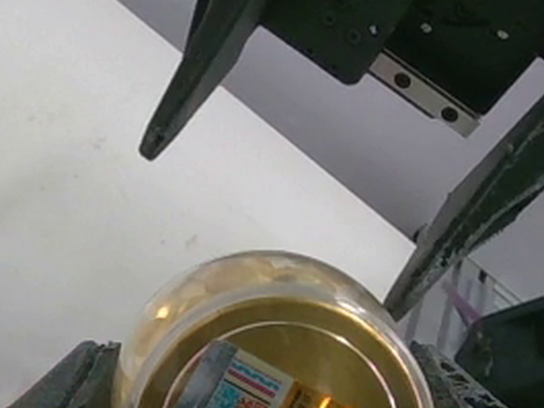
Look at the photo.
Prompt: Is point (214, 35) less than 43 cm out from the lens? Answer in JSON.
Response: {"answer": true}

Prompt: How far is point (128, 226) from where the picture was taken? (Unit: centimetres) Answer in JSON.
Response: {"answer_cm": 52.1}

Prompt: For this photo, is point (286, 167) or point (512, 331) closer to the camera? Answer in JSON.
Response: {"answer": "point (512, 331)"}

